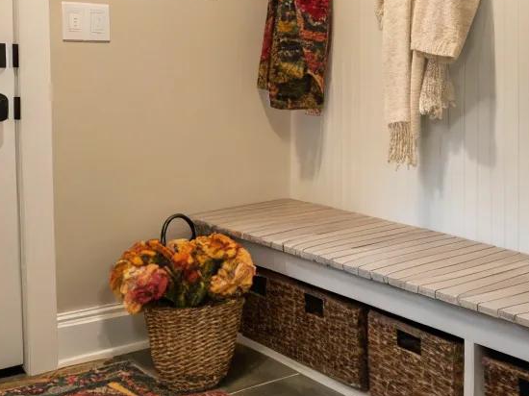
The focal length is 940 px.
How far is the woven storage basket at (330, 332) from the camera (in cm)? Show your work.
Opposite edges: (303, 287), (364, 390)
Physical size ≈ 38.5 cm
Size in pixels = √((364 − 303)² + (390 − 287)²) = 120 px
Distance = focal length × physical size / size in pixels = 940 × 38.5 / 120 = 301.6 cm
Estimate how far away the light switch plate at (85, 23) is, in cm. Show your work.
Opposite edges: (61, 22), (110, 22)
Physical size ≈ 16.5 cm
Size in pixels = 110 − 61 = 49 px
Distance = focal length × physical size / size in pixels = 940 × 16.5 / 49 = 316.5 cm
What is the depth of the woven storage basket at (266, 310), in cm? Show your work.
Opposite edges: (270, 271), (270, 348)
Physical size ≈ 27.2 cm
Size in pixels = 348 − 271 = 77 px
Distance = focal length × physical size / size in pixels = 940 × 27.2 / 77 = 332.1 cm
